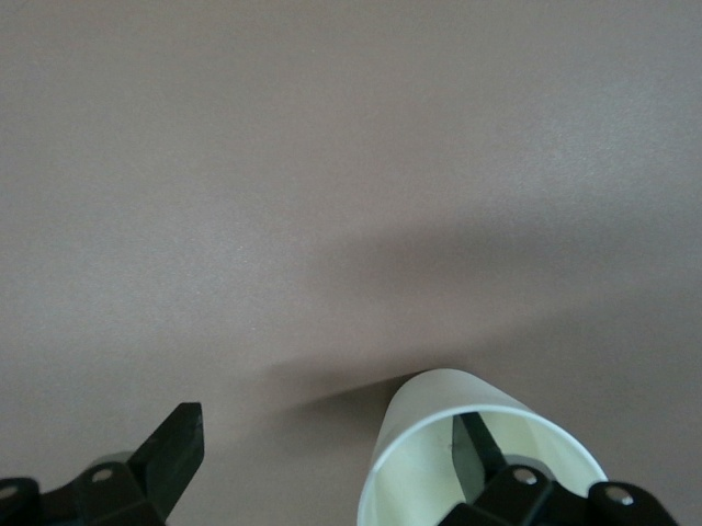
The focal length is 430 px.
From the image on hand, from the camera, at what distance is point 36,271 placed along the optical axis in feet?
0.683

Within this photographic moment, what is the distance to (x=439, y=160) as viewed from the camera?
20.5cm

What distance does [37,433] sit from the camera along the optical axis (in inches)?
8.24

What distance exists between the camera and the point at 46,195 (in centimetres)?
20.8

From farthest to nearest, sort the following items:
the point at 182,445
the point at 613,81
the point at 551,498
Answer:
the point at 613,81 → the point at 182,445 → the point at 551,498

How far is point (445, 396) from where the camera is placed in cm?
15.6

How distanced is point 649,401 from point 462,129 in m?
0.160

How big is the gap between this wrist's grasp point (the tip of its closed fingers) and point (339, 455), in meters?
0.052

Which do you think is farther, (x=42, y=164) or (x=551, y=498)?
(x=42, y=164)

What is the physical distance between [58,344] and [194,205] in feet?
0.318

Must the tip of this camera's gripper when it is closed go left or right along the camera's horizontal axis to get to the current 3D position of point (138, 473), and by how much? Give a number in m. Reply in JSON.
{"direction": "left", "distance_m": 0.048}

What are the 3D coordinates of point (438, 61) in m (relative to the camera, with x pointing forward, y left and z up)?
(0.204, -0.040, 0.099)

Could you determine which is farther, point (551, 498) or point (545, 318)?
point (545, 318)

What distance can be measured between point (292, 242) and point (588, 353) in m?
0.153

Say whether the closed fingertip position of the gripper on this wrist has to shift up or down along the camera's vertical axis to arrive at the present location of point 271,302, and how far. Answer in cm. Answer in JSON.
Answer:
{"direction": "up", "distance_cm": 4.5}

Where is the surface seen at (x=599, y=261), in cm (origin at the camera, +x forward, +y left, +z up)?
(20.4, -11.9, 0.3)

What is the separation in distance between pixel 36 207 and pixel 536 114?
0.249 metres

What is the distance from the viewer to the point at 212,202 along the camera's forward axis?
0.207 meters

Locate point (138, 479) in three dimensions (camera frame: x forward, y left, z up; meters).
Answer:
(0.113, 0.058, -0.057)

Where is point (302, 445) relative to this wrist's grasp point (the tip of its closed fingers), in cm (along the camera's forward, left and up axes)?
(4.3, 1.5, -2.5)

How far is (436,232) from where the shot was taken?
8.07 inches

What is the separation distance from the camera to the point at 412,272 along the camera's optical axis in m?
0.205

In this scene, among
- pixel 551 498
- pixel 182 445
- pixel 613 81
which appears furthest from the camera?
pixel 613 81

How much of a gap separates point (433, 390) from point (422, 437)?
0.051 meters

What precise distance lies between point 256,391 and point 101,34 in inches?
7.51

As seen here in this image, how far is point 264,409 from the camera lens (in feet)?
0.680
